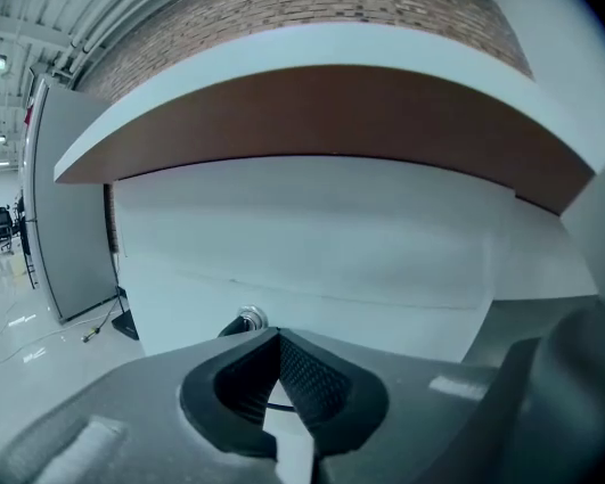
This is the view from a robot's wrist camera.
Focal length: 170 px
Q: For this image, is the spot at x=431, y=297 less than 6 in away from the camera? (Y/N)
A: Y.
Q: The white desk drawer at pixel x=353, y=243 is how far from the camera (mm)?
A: 101 mm.
